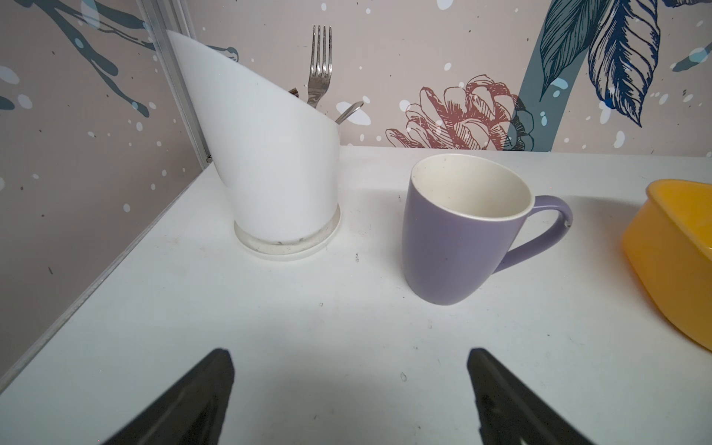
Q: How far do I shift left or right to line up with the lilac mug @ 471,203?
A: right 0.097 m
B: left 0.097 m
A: A
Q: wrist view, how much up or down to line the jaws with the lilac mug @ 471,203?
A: up 0.006 m
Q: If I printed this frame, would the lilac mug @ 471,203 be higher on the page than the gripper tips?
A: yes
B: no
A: A
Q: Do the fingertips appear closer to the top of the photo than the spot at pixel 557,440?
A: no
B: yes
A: B
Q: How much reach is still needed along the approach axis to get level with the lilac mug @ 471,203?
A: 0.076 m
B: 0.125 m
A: B
